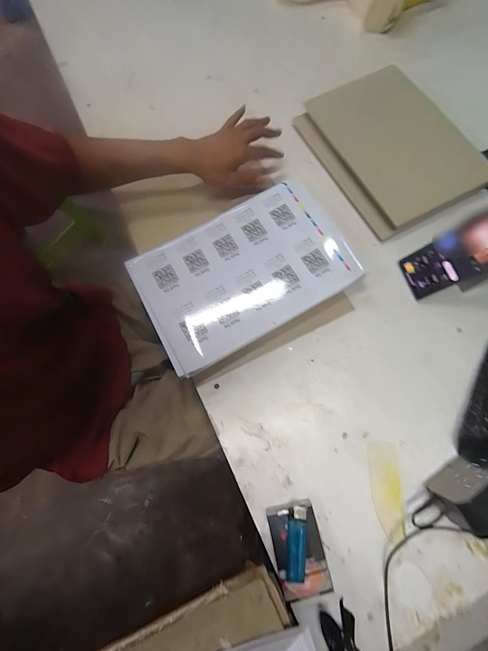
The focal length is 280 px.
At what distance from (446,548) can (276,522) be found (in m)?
0.221

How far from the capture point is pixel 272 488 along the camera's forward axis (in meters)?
0.385

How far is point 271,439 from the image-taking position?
0.404m

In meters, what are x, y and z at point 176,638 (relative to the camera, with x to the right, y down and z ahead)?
(-0.067, 0.313, 0.280)

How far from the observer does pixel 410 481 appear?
1.253ft

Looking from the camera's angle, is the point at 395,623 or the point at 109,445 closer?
the point at 395,623

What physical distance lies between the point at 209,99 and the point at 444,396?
79.4 cm

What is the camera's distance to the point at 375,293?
45.7cm

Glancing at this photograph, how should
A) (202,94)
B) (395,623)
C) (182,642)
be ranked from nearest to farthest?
(182,642), (395,623), (202,94)

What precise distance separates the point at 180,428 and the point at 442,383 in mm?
412

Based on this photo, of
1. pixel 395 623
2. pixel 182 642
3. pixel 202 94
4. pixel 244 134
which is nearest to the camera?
pixel 182 642

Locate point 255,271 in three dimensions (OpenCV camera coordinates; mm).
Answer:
(18, -86, 446)

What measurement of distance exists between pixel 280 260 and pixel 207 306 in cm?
13.8

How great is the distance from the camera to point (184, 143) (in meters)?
0.446

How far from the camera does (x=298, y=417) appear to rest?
0.411m

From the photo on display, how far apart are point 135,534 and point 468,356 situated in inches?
44.19

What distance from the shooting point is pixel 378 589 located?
1.157 feet

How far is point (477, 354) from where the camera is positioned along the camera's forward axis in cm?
42.1

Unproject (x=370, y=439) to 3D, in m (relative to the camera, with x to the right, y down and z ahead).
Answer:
(0.180, 0.162, 0.398)

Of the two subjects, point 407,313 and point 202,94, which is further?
point 202,94

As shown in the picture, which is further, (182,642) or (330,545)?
(330,545)

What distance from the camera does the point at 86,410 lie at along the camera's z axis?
16.81 inches

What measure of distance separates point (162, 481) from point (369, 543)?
85.3cm
